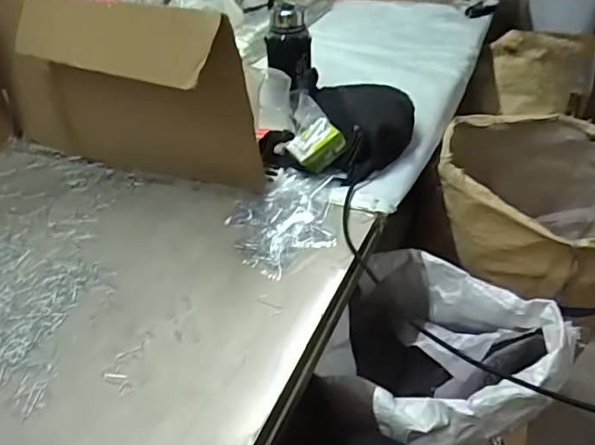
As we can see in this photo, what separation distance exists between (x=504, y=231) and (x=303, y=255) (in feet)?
1.222

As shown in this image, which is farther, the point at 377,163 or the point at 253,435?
the point at 377,163

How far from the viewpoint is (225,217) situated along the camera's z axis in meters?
0.692

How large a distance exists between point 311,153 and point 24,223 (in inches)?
16.53

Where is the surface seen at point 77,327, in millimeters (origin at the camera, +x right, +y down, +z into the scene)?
(-238, 114, 554)

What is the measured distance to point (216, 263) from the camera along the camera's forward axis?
2.048 feet

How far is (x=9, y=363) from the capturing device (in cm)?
51.6

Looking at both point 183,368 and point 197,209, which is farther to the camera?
point 197,209

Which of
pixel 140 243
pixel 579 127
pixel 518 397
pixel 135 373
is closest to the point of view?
pixel 135 373

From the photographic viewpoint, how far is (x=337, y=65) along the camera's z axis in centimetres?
121.7

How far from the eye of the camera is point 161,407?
1.535 ft

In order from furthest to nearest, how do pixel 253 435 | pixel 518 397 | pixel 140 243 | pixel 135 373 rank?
pixel 140 243 > pixel 518 397 > pixel 135 373 > pixel 253 435

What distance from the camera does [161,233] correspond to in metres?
0.683

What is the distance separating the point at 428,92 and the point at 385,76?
0.349 ft

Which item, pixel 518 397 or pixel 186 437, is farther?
pixel 518 397

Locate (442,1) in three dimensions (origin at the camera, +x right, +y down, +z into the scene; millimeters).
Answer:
(482, -737, 1724)

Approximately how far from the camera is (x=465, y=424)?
570mm

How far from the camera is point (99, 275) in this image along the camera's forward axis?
61.8cm

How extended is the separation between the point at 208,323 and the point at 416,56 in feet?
3.161

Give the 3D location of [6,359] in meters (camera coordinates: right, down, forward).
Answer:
(-0.297, 0.140, 0.521)

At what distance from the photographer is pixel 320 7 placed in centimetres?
166.8

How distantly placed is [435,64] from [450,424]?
2.834 ft

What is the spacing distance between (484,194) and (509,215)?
0.049 metres
